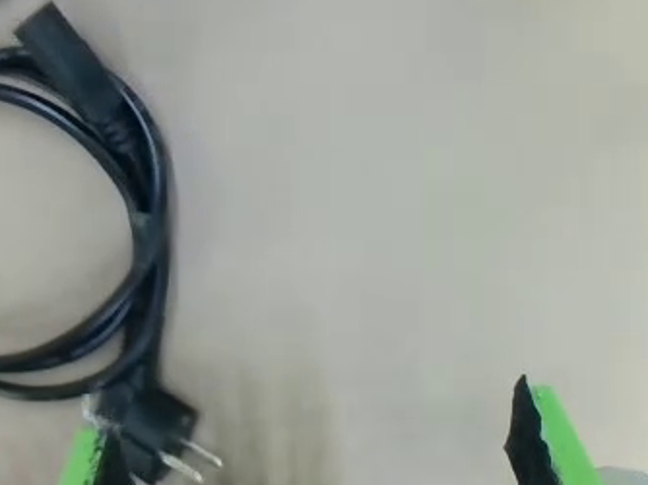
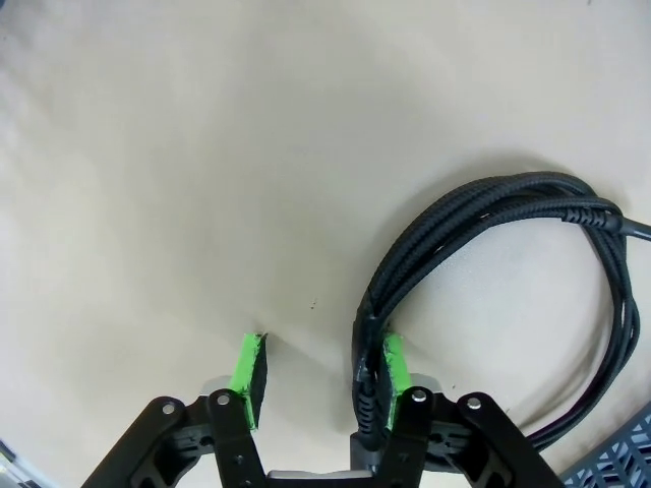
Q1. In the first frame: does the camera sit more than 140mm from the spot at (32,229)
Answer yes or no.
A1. Yes.

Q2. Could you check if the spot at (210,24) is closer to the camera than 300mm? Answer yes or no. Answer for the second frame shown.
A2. Yes.

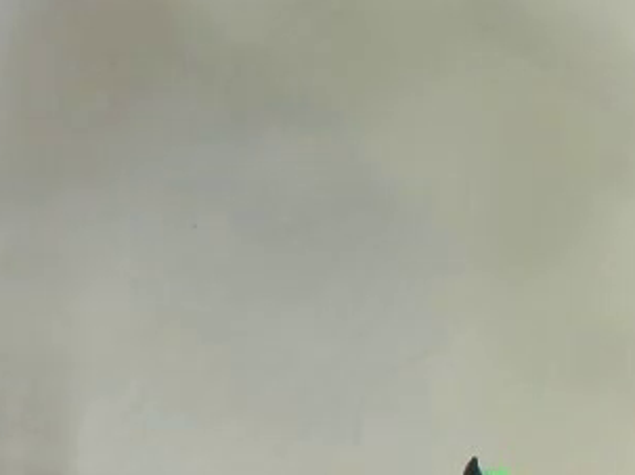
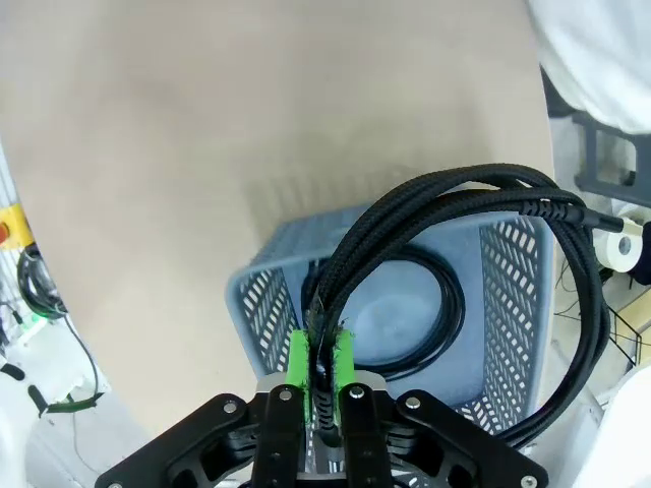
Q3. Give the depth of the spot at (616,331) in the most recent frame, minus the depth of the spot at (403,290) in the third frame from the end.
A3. 1158mm.

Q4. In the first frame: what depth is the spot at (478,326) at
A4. 280mm.

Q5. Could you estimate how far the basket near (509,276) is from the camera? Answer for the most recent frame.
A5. 292mm.

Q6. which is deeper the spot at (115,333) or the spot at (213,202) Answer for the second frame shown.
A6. The spot at (115,333).

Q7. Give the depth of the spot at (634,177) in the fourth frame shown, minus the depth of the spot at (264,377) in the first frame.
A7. 840mm.

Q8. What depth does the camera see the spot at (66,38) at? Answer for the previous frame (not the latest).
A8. 308mm.

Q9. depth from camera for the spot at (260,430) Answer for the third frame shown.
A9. 301mm.

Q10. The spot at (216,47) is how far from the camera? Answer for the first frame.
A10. 253mm.

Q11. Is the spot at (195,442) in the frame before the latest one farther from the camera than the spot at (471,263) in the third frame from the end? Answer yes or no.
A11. Yes.

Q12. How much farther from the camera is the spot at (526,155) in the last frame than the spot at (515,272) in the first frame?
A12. 41mm.

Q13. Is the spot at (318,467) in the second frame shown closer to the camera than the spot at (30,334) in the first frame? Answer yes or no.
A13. Yes.

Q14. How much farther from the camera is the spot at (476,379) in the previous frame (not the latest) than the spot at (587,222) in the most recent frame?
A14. 183mm.

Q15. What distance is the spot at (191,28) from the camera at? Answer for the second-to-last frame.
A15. 315mm.

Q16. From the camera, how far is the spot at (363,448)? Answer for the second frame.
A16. 153mm.

